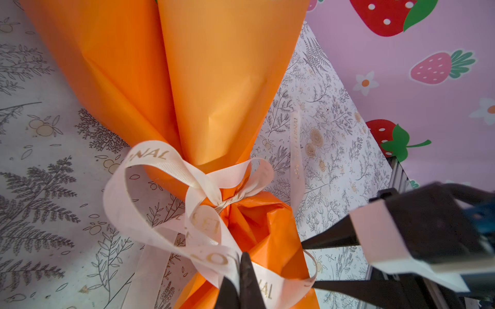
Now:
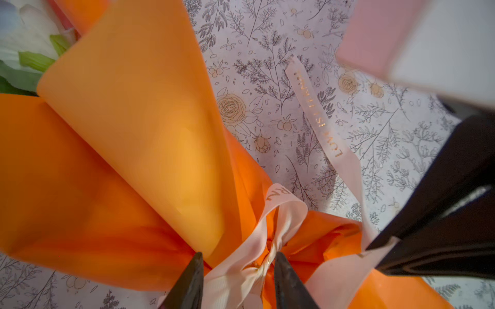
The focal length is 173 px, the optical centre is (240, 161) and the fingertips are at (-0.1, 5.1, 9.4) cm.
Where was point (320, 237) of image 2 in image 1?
[268, 204]
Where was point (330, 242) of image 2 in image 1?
[273, 209]
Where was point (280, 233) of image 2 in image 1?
[246, 189]
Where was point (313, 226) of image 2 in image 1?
[265, 197]
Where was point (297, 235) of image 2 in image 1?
[254, 197]
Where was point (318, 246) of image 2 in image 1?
[265, 209]
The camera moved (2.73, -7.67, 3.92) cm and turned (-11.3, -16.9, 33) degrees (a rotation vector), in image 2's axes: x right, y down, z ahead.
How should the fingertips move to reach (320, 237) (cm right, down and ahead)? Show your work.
Same point in image 1: (268, 204)
Lens distortion: small
Without the rotation = (268, 204) rotated by (11.3, 16.9, -33) degrees = (332, 134)
Disparity in y = 134 - 237 = -103 px
Pixels from centre = 134 - 161 = -27 px
Depth = (focal length * move down - pixels from centre * move ahead) / disparity = (173 * (-7.67) - (-27) * 3.92) / (-103) = (-1326.91 - (-105.84)) / (-103) = -1221.07 / (-103) = 11.9 cm
Right of the camera ~ 5.5 cm
Down from the camera ~ 4.8 cm
Offset = (right, down, depth) - fingertips = (5.5, 4.8, 11.9) - (-0.1, 5.1, 9.4) = (5.6, -0.3, 2.5) cm
Is that point where the fingertips would close? no
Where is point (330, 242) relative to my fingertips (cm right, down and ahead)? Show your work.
Same point in image 1: (273, 209)
Lens distortion: small
Without the rotation = (273, 209) rotated by (11.3, 16.9, -33) degrees = (341, 136)
Disparity in y = 136 - 242 = -106 px
Pixels from centre = 136 - 161 = -25 px
Depth = (focal length * move down - pixels from centre * move ahead) / disparity = (173 * (-7.67) - (-25) * 3.92) / (-106) = (-1326.91 - (-98)) / (-106) = -1228.91 / (-106) = 11.6 cm
Right of the camera ~ 6.1 cm
Down from the camera ~ 5.1 cm
Offset = (right, down, depth) - fingertips = (6.1, 5.1, 11.6) - (-0.1, 5.1, 9.4) = (6.2, 0.0, 2.2) cm
Is that point where the fingertips would close? no
